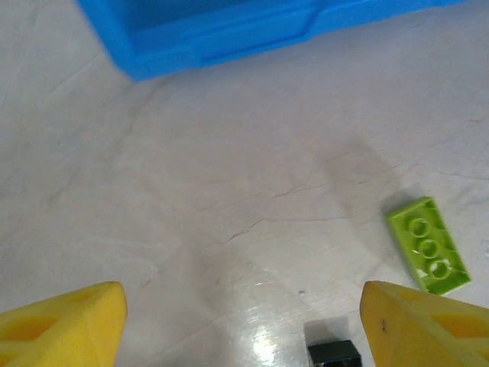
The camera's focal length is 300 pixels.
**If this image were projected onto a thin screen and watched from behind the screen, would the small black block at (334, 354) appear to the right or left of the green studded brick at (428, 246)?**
Right.

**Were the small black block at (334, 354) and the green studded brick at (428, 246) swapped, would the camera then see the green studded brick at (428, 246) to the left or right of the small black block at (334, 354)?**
Left.

